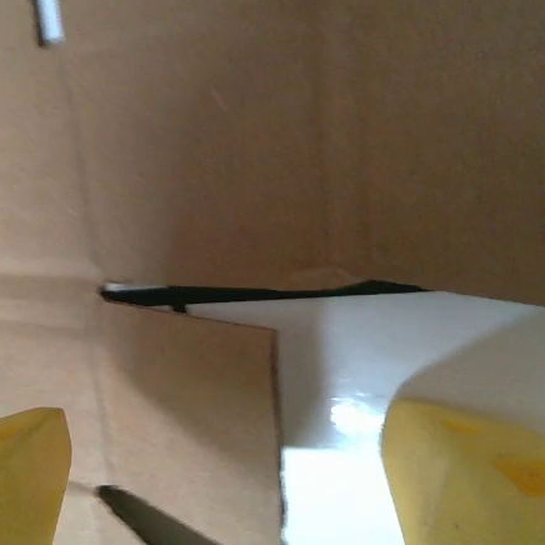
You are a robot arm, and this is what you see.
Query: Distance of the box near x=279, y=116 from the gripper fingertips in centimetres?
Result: 5.9 centimetres.
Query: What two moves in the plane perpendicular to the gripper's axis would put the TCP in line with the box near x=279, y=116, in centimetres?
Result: 0.9 centimetres right, 5.5 centimetres up.
